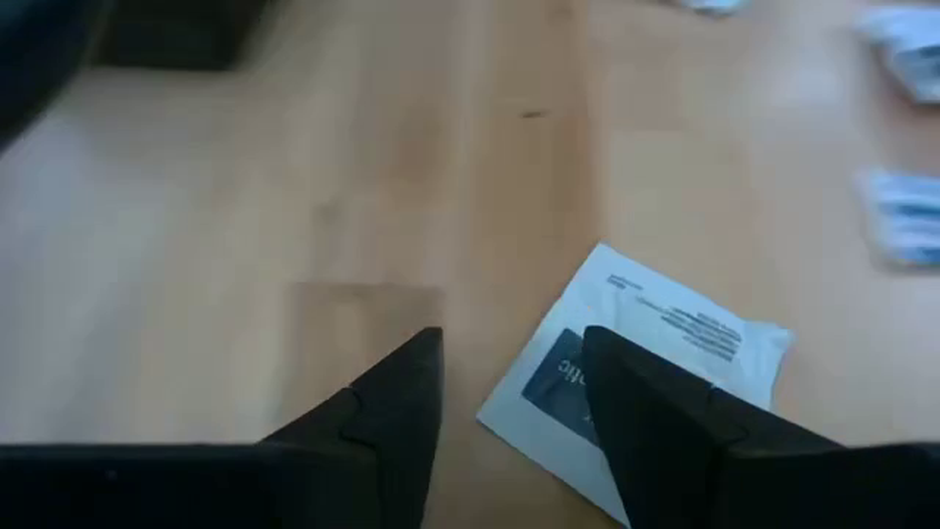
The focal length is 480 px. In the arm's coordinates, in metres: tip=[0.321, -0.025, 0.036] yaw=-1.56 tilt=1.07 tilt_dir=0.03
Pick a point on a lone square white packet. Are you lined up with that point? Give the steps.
Lone square white packet: at (632, 306)
Where the gripper would land, going straight down: (516, 363)
Gap right in the picture: about 0.031 m
Gap up in the picture: about 0.015 m
Picture right, in the arm's axes = (cos(yaw), sin(yaw)) = (cos(-1.56), sin(-1.56)) = (0.011, -1.000)
Picture up, in the arm's axes = (-sin(yaw), cos(yaw)) = (1.000, 0.011)
Move = gap right * picture right + gap up * picture up = 0.031 * (0.011, -1.000) + 0.015 * (1.000, 0.011) = (0.015, -0.031) m
Goal = tip + move = (0.321, -0.025) + (0.015, -0.031) = (0.336, -0.056) m
Distance to move = sqrt(0.015^2 + (-0.031)^2) = 0.034 m
Lined up (within 0.02 m)? 0.034 >= 0.02, so no
